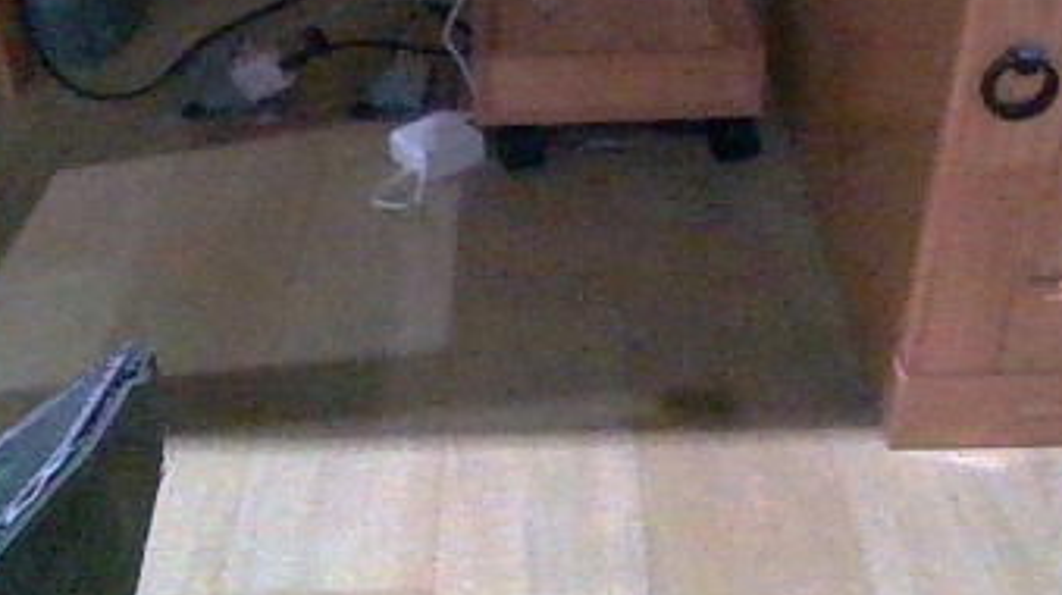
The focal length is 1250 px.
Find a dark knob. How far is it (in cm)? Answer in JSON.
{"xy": [1019, 61], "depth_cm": 69.0}
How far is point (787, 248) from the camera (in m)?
1.048
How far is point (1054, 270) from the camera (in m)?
0.749
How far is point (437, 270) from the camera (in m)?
1.030
